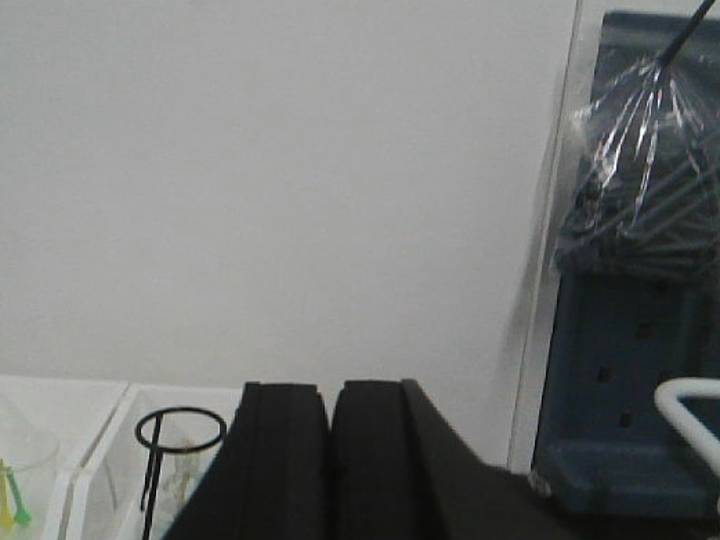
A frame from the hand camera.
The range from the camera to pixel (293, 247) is 768 millimeters.
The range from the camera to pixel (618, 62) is 716 millimeters.
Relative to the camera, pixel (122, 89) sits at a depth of 712 millimeters.
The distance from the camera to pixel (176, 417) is 661 millimeters.
